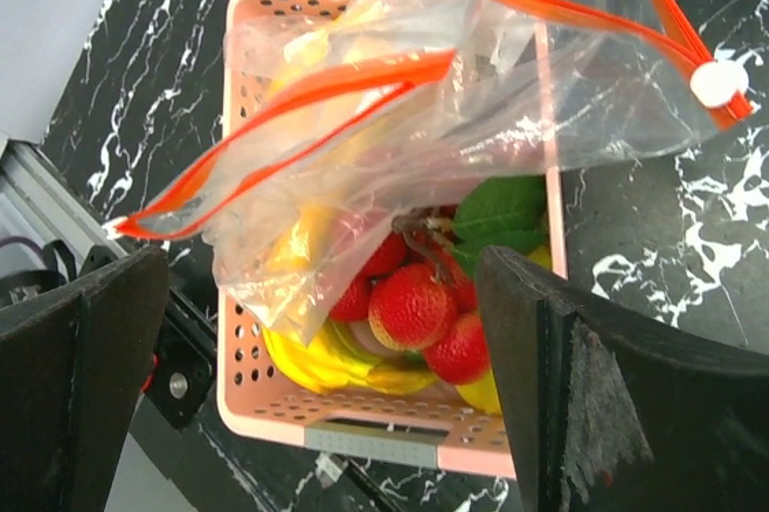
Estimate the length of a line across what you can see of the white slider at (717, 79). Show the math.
Physical size ≈ 1.6 cm
Edges: (707, 63), (731, 101)
Size in pixels = √((731 - 707)² + (101 - 63)²) = 45 px
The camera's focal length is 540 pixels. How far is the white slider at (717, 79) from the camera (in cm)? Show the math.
Distance = focal length · physical size / size in pixels = 540 · 1.6 / 45 = 19.2 cm
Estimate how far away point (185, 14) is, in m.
0.52
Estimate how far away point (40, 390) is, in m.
0.09
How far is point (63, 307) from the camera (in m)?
0.10
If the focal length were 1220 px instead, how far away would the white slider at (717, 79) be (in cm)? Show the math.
Distance = focal length · physical size / size in pixels = 1220 · 1.6 / 45 = 43.4 cm
